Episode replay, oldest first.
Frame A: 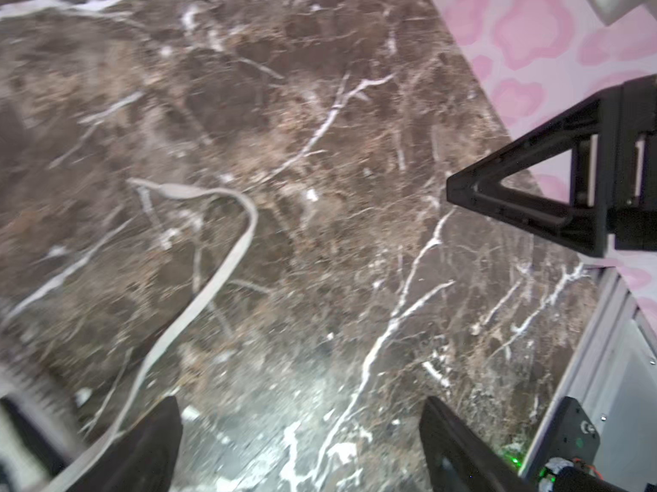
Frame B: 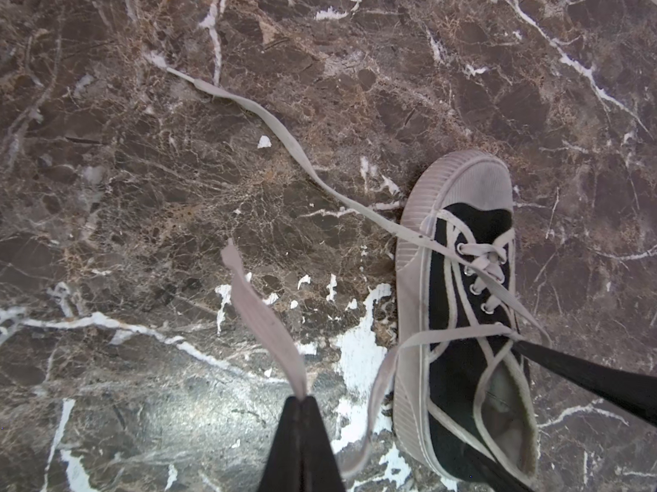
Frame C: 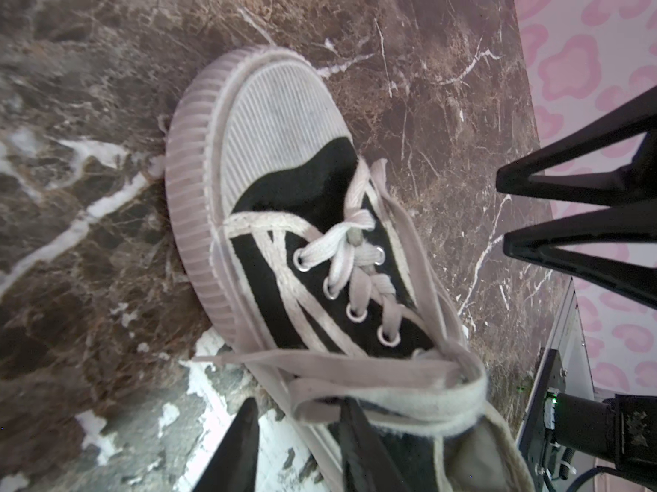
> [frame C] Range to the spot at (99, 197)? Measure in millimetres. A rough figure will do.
98
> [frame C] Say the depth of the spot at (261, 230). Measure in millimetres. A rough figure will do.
102
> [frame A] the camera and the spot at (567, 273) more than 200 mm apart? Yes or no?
yes
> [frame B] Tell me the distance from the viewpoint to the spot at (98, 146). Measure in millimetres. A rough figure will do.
164
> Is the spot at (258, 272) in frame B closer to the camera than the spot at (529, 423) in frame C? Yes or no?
yes
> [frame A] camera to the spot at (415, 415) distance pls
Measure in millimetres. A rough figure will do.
285
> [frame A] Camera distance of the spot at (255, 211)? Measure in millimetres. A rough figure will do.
237
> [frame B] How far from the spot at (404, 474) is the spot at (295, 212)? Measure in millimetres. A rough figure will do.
244
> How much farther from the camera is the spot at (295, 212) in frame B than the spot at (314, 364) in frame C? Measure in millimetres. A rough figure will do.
125
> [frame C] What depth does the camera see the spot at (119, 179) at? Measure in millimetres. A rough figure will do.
103
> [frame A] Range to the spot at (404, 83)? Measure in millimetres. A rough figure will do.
338
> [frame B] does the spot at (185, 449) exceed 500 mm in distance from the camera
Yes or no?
no
